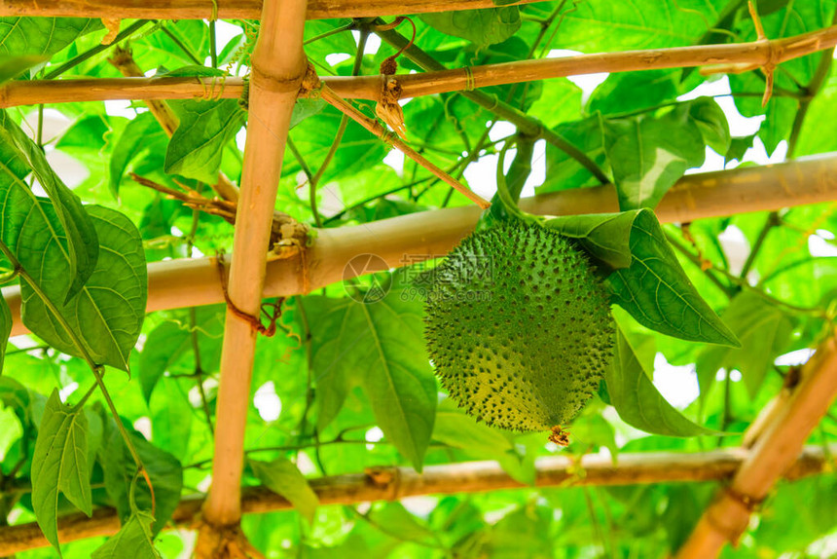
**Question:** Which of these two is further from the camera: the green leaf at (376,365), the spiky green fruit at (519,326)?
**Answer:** green leaf

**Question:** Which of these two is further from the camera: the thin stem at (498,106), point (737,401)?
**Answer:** point (737,401)

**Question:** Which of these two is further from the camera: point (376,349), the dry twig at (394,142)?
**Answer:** point (376,349)

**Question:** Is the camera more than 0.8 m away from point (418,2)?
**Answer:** No

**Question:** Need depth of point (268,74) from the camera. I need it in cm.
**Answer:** 57

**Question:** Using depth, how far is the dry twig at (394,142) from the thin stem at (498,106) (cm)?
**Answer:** 11

